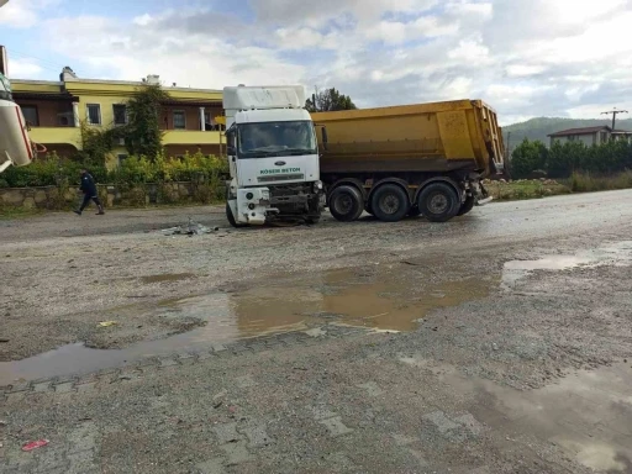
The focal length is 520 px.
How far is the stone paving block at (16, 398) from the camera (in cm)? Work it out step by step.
Opposite edges: (6, 398), (25, 394)
Actual size ≈ 14.2 cm
Apparent size = √((25 − 6)² + (398 − 394)²) = 19 px
Depth = focal length × actual size ÷ apparent size = 520 × 14.2 ÷ 19 = 388.6 cm
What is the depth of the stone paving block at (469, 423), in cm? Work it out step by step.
Opposite edges: (457, 416), (479, 434)
Actual size ≈ 18.7 cm
Apparent size = √((479 − 457)² + (434 − 416)²) = 28 px
Depth = focal length × actual size ÷ apparent size = 520 × 18.7 ÷ 28 = 347.3 cm
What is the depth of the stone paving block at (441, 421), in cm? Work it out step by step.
Opposite edges: (423, 415), (460, 425)
Actual size ≈ 25.2 cm
Apparent size = √((460 − 423)² + (425 − 415)²) = 38 px
Depth = focal length × actual size ÷ apparent size = 520 × 25.2 ÷ 38 = 344.8 cm
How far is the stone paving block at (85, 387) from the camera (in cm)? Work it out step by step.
Opposite edges: (76, 387), (95, 384)
Actual size ≈ 15.2 cm
Apparent size = √((95 − 76)² + (387 − 384)²) = 19 px
Depth = focal length × actual size ÷ apparent size = 520 × 15.2 ÷ 19 = 416.0 cm
